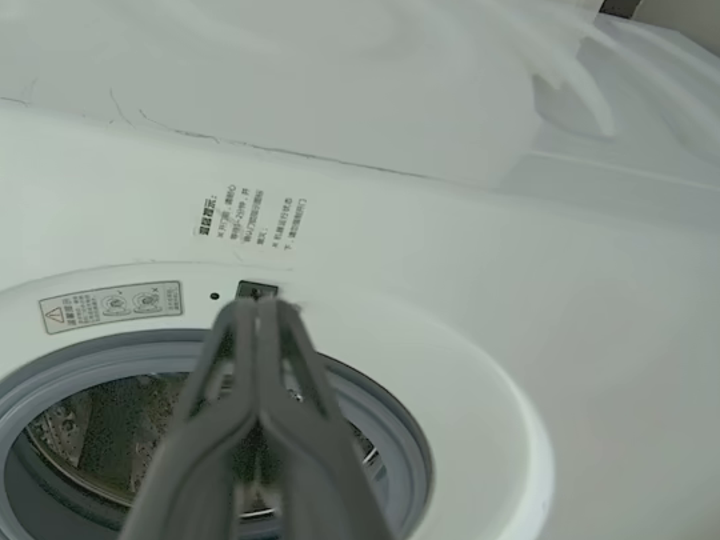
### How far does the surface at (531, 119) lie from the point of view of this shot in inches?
16.7 in

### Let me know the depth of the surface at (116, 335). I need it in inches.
14.5 in

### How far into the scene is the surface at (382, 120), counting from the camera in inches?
13.9 in

